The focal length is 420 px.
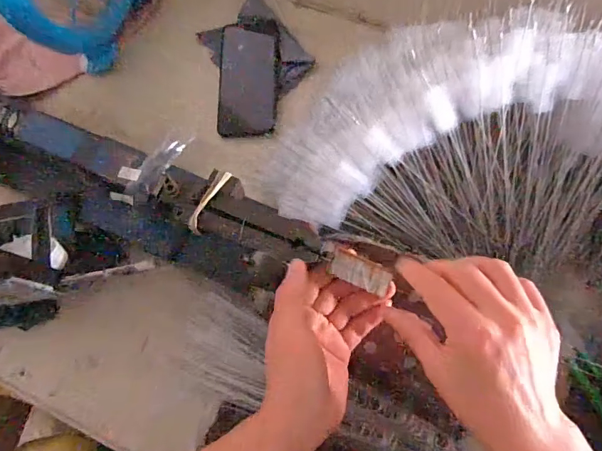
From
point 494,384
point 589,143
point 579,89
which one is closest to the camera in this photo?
point 494,384

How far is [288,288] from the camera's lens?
1.025 ft

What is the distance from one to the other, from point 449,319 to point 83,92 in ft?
1.874

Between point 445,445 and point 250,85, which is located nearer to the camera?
point 445,445

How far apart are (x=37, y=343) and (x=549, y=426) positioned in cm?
50.2

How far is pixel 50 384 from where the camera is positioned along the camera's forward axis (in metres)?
0.468

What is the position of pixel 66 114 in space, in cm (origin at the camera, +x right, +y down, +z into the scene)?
(-32.2, -15.3, 58.0)

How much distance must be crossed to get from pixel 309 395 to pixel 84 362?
0.308m

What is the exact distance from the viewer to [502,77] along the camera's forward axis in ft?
1.167

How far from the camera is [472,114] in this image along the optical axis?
0.370m

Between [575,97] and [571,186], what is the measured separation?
0.315 feet

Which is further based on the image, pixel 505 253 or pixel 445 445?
pixel 505 253

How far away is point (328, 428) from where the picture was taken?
30.0 centimetres

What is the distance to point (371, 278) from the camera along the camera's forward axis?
0.331 metres

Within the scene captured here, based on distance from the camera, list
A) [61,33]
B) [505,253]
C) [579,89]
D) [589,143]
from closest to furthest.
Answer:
1. [579,89]
2. [589,143]
3. [505,253]
4. [61,33]

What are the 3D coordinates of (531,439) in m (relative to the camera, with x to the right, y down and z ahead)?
(0.133, 0.124, 0.244)

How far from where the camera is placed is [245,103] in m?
0.549

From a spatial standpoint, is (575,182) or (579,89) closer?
(579,89)

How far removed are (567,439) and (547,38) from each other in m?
0.297

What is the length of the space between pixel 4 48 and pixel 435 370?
69.6cm

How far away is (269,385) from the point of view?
0.987ft

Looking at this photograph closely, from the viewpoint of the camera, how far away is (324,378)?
30.3 cm

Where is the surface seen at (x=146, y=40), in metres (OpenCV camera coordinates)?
(-0.228, -0.272, 0.621)
